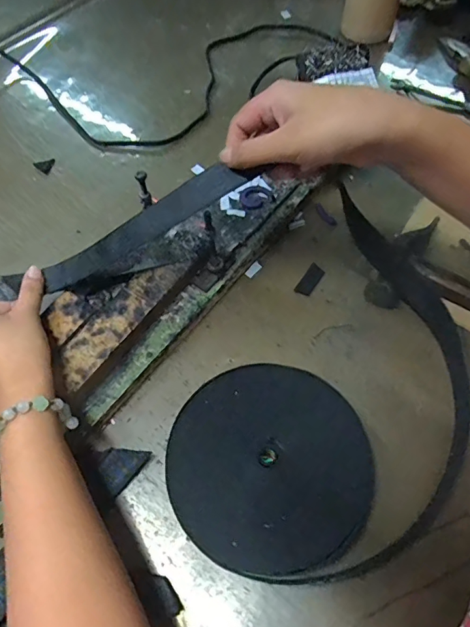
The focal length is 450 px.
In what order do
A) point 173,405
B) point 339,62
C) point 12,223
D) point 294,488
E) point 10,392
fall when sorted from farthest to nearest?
point 12,223 > point 339,62 > point 173,405 > point 294,488 > point 10,392

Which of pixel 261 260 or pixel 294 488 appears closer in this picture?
pixel 294 488

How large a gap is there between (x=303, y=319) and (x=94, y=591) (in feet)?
0.926

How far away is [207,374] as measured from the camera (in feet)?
1.337

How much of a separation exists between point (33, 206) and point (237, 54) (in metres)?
0.388

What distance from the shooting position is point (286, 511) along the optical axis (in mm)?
324

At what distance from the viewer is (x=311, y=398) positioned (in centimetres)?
37.0

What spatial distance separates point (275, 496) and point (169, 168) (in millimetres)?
397

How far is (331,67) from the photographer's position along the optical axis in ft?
1.462

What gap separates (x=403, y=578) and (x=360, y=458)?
0.286 feet

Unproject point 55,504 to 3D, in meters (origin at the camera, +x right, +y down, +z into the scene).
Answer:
(-0.105, 0.111, 0.260)

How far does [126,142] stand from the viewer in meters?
0.576

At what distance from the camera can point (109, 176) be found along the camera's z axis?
545 millimetres

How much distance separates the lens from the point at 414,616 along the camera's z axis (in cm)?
31.4

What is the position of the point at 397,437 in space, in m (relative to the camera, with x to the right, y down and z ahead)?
(0.138, 0.106, 0.380)

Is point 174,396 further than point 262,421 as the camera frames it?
Yes

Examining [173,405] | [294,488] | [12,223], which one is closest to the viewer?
[294,488]

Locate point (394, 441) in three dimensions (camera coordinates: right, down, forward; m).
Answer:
(0.135, 0.109, 0.378)

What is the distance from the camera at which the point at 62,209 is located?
51.6 centimetres

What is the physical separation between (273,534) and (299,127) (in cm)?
28.1

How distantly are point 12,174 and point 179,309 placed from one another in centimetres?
30.9

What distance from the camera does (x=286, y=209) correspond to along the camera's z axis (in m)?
0.487

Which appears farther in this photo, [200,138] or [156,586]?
[200,138]
